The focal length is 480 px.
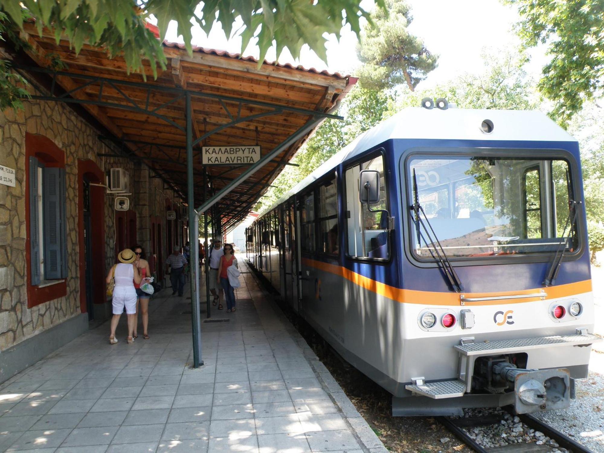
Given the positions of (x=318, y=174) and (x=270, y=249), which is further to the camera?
(x=270, y=249)

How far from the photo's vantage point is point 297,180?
2889cm

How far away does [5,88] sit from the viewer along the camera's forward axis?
4422mm

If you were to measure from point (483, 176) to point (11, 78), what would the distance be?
5.67 metres

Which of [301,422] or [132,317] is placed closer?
[301,422]

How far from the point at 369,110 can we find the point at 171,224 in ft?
41.4

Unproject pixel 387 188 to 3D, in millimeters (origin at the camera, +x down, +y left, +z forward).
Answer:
(-338, -764, 4324)

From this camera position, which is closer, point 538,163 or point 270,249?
point 538,163

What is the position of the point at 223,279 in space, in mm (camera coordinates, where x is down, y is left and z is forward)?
(1204, 1794, 10930)

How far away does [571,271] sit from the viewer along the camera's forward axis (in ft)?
14.3

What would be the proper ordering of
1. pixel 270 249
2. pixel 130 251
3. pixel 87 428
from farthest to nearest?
pixel 270 249
pixel 130 251
pixel 87 428

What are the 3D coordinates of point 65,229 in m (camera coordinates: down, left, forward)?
(0.05, 3.82, 7.79)

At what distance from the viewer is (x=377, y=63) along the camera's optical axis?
29906 mm

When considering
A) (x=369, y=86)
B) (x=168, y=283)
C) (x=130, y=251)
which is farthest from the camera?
(x=369, y=86)

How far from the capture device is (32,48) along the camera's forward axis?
18.2 feet

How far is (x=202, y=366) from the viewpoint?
20.9 ft

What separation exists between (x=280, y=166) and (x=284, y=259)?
2220 mm

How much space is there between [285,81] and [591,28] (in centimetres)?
609

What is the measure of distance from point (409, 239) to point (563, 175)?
172cm

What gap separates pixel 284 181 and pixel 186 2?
28511 mm

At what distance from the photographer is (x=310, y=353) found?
6.96 meters

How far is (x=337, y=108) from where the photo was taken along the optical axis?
7.20 metres

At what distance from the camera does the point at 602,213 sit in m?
21.7
